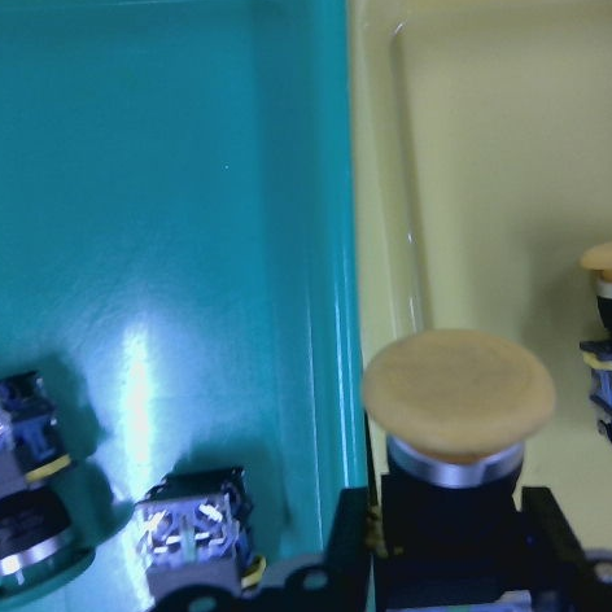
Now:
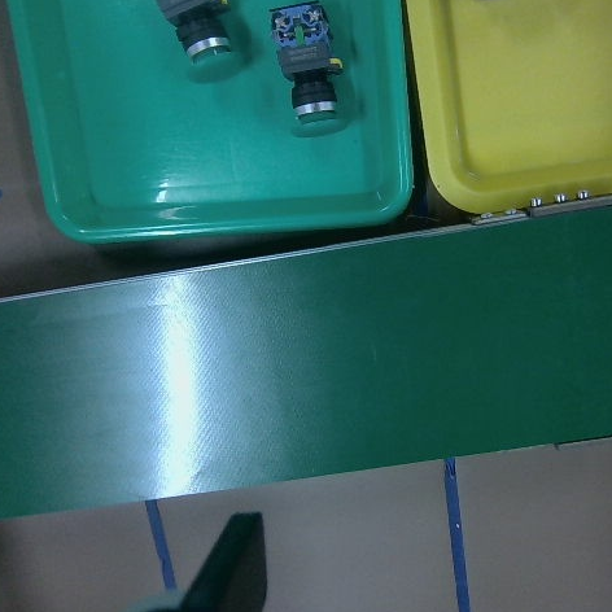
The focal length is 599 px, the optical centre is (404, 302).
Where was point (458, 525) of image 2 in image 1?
out of view
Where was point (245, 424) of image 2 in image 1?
out of view
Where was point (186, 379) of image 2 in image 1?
out of view
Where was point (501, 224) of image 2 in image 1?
out of view
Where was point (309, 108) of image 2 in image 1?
out of view
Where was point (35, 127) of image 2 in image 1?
out of view
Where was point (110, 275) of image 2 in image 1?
out of view
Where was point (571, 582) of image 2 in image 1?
out of view
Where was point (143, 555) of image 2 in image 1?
out of view
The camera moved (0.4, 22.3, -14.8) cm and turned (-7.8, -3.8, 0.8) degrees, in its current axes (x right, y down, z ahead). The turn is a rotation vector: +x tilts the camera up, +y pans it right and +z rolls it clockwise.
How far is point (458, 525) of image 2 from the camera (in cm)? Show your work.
In image 1: out of view, so can't triangulate
Estimated depth ≈ 48.6 cm
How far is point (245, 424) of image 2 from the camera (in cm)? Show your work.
In image 1: out of view, so can't triangulate
Estimated depth ≈ 39.6 cm
